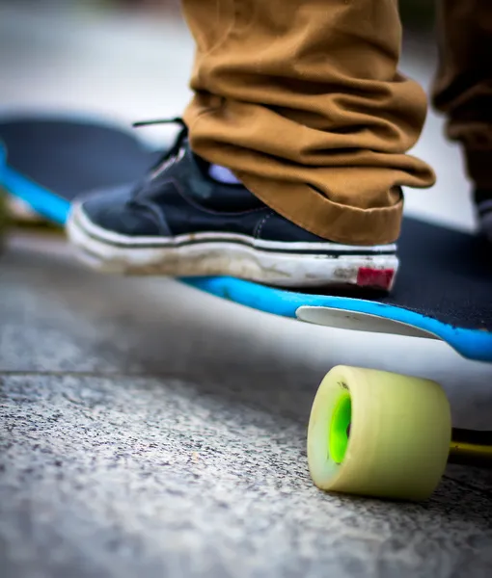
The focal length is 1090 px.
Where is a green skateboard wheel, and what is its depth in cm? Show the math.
Location: (378, 434)
Edges: (310, 423), (449, 446)
Apparent span = √((449 − 310)² + (446 − 423)²) = 141 px
Physical span ≈ 8.6 cm
Depth = focal length × physical span ÷ apparent span = 1090 × 8.6 ÷ 141 = 66.5 cm
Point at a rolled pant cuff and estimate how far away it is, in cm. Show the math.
Location: (327, 212)
Edges: (234, 171), (398, 235)
Apparent span = √((398 − 234)² + (235 − 171)²) = 176 px
Physical span ≈ 12.5 cm
Depth = focal length × physical span ÷ apparent span = 1090 × 12.5 ÷ 176 = 77.4 cm
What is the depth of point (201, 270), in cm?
84.9
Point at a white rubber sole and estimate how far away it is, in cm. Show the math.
Location: (234, 256)
Edges: (72, 242), (394, 271)
Apparent span = √((394 − 72)² + (271 − 242)²) = 323 px
Physical span ≈ 24.4 cm
Depth = focal length × physical span ÷ apparent span = 1090 × 24.4 ÷ 323 = 82.3 cm
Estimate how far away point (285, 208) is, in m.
0.78
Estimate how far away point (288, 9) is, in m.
0.76
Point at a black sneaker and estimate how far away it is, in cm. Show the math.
Location: (212, 232)
Edges: (73, 206), (395, 267)
Apparent span = √((395 − 73)² + (267 − 206)²) = 328 px
Physical span ≈ 25.1 cm
Depth = focal length × physical span ÷ apparent span = 1090 × 25.1 ÷ 328 = 83.4 cm
